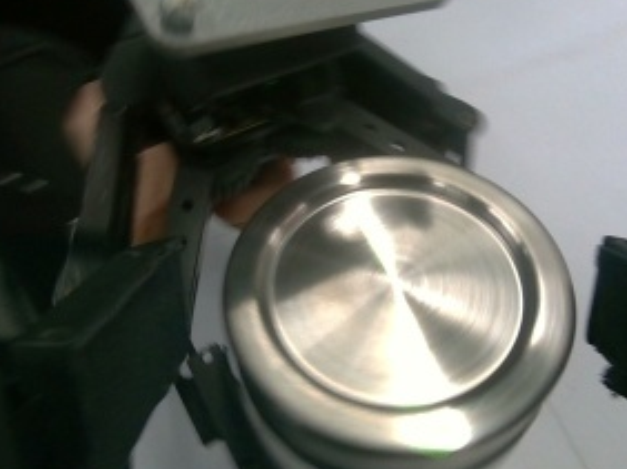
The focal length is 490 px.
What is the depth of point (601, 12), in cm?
44.6
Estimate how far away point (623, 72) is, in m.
0.388
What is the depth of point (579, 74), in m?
0.392
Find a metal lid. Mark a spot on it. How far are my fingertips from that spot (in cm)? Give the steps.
Where the fingertips would meet: at (382, 261), depth ~ 11.2 cm
Metal lid: at (399, 287), depth ~ 9.8 cm
Ahead = object depth - fingertip depth = 9.8 - 11.2 = -1.4 cm
Right of the fingertips ~ 0.2 cm
Down from the fingertips ~ 0.5 cm
Straight-line distance = sqrt(ahead**2 + right**2 + down**2) = sqrt((-1.4)**2 + 0.2**2 + 0.5**2) = 1.5 cm
